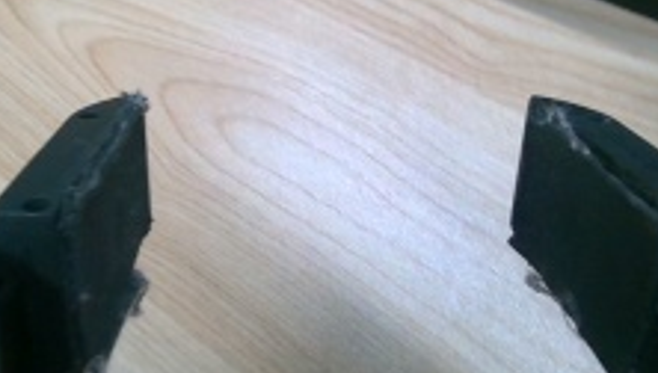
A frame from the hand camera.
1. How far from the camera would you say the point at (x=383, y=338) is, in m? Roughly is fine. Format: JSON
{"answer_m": 0.14}
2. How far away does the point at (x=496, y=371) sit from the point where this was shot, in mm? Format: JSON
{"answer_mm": 134}
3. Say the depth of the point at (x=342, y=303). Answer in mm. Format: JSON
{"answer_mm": 142}
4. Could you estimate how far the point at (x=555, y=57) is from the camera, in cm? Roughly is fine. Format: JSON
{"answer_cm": 17}
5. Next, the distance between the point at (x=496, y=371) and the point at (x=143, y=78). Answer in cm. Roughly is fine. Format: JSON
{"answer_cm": 12}
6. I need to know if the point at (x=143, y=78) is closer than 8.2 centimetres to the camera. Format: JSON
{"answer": false}
